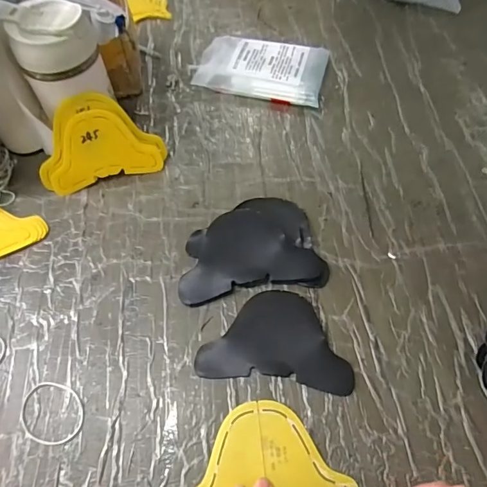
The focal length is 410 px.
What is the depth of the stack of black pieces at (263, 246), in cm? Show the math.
Endpoints: (178, 288), (328, 266)
True span ≈ 16.2 cm
Apparent span = √((328 − 178)² + (288 − 266)²) = 152 px
Distance from the camera = focal length × true span ÷ apparent span = 410 × 16.2 ÷ 152 = 43.7 cm
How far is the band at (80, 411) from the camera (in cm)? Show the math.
Endpoints: (52, 382), (52, 446)
True span ≈ 5.6 cm
Apparent span = 446 − 382 = 64 px
Distance from the camera = focal length × true span ÷ apparent span = 410 × 5.6 ÷ 64 = 35.9 cm
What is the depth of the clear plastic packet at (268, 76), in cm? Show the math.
Endpoints: (201, 57), (323, 77)
True span ≈ 17.5 cm
Apparent span = √((323 − 201)² + (77 − 57)²) = 124 px
Distance from the camera = focal length × true span ÷ apparent span = 410 × 17.5 ÷ 124 = 57.9 cm
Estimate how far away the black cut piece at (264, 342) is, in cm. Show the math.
Endpoints: (194, 356), (354, 377)
True span ≈ 15.5 cm
Apparent span = √((354 − 194)² + (377 − 356)²) = 161 px
Distance from the camera = focal length × true span ÷ apparent span = 410 × 15.5 ÷ 161 = 39.5 cm
